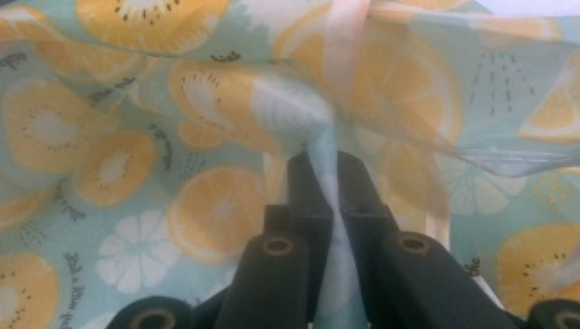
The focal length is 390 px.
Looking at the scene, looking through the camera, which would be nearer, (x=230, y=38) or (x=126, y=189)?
(x=230, y=38)

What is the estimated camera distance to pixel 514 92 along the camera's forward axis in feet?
0.355

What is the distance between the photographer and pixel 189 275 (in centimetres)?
16.3

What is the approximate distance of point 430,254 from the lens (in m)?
0.069

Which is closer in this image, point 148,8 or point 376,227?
point 376,227

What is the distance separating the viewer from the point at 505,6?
246 mm

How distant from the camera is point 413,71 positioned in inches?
4.53

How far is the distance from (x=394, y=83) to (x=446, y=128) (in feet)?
0.068

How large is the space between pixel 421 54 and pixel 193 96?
72mm

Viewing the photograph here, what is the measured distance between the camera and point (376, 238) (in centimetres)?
7.7

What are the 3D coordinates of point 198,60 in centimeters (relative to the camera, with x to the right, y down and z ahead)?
(-2.8, -3.2, 12.1)

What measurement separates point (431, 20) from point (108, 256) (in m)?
0.156

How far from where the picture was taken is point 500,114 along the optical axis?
0.112m

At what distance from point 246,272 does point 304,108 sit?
0.158 feet

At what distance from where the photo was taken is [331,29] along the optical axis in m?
0.095

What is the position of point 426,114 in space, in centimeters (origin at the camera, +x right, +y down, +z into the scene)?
(4.1, -1.5, 11.8)

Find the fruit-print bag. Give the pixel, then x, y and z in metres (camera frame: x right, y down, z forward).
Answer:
[130,169], at (-0.078, 0.003, 0.191)

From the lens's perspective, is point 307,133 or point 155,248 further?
point 155,248
